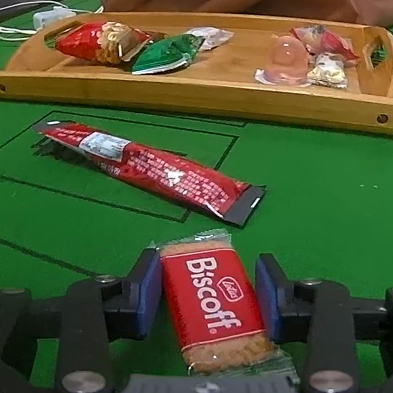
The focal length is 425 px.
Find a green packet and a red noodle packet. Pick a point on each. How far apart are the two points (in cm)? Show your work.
Green packet: at (166, 55), depth ≈ 36.4 cm
Red noodle packet: at (95, 44), depth ≈ 38.3 cm
Gap in the image plane ≈ 7.2 cm
Depth gap = 38.3 - 36.4 = 1.9 cm
Straight-line distance = √(gap in the image plane² + depth gap²) = √(7.2² + 1.9²) = 7.4 cm
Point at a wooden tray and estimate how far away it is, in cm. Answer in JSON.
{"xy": [192, 87], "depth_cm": 30.3}
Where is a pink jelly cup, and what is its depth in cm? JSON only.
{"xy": [285, 61], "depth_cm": 33.8}
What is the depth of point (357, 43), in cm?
44.4
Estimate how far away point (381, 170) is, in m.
0.251
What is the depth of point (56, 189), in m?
0.238
